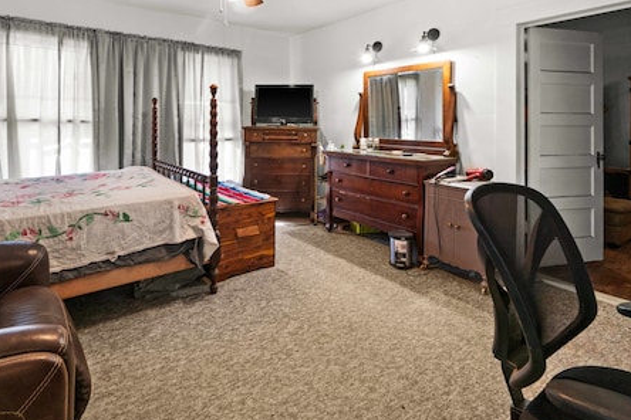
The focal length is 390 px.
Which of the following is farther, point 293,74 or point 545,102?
point 293,74

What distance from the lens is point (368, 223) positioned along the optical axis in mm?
3972

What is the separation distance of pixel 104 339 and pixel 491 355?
206 cm

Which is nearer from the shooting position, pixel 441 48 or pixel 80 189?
pixel 80 189

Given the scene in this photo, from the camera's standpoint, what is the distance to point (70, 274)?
2.08m

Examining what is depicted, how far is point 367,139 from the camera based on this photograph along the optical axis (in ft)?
14.6

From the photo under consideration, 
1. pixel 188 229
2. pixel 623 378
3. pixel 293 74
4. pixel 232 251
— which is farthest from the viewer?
pixel 293 74

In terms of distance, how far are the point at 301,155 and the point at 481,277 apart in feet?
8.36

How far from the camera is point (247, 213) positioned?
304 cm

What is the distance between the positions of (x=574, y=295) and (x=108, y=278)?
224 cm

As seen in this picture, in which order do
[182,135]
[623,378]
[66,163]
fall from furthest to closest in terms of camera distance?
[182,135] > [66,163] > [623,378]

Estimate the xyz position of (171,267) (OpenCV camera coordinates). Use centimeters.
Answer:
(-97, 38, 256)

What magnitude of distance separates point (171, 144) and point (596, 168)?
4.20 m

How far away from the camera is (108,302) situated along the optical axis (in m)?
2.57

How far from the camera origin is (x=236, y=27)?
194 inches

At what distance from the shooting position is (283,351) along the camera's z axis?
214cm

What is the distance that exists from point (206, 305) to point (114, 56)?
9.82 ft

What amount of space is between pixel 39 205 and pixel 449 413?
230 centimetres

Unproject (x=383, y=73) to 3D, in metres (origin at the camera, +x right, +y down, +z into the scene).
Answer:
(0.72, -1.52, 4.34)

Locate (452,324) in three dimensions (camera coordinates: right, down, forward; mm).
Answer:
(796, 668, 2540)

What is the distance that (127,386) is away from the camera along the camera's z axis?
5.86 feet

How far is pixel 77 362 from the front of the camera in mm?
1224

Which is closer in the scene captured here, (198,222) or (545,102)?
(198,222)
